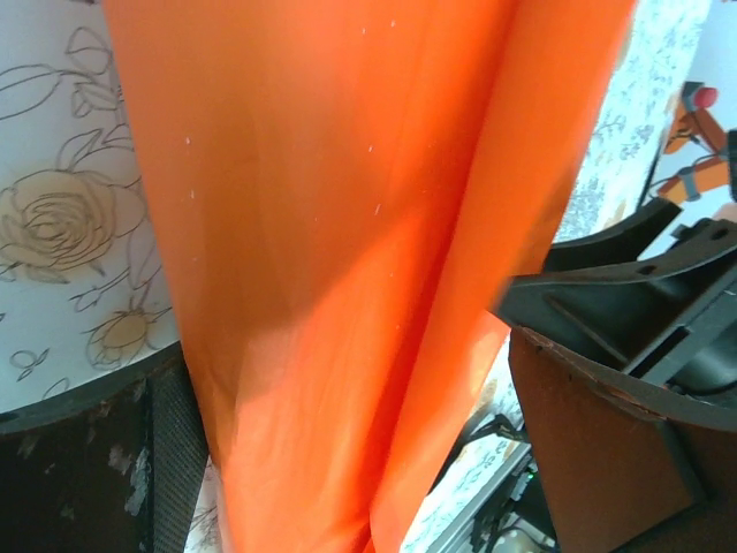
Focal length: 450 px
Pixel 694,475 has a depth from the camera of 6.3cm.
Pixel 618,495 has a depth from the camera of 8.3cm.
Pixel 118,353 has a depth from the camera of 13.6cm.
Pixel 108,66 has a depth from the camera of 11.0cm.
Pixel 517,514 has a depth from the camera of 55.6cm.
Pixel 638,386 has a depth from the camera of 9.1cm.
